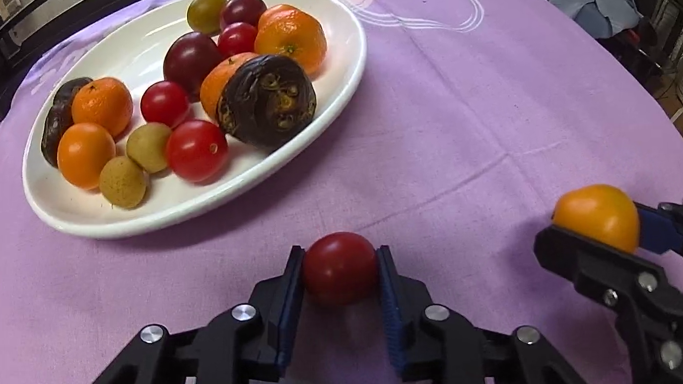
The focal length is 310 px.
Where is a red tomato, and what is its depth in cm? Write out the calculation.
Position in the image: (339, 267)
Opposite edges: (333, 233), (345, 304)
Size in the image = √((345 - 333)² + (304 - 233)²) = 72 px
Physical size ≈ 2.7 cm
Depth = focal length × physical size / size in the image = 310 × 2.7 / 72 = 11.6 cm
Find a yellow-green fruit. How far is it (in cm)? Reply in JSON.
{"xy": [124, 182], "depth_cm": 12.0}
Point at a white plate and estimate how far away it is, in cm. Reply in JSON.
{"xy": [129, 54], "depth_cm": 21.6}
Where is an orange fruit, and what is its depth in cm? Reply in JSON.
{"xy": [104, 103], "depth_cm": 14.1}
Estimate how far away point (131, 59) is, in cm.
21.6
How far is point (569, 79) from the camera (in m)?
0.199
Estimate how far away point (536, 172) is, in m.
0.151
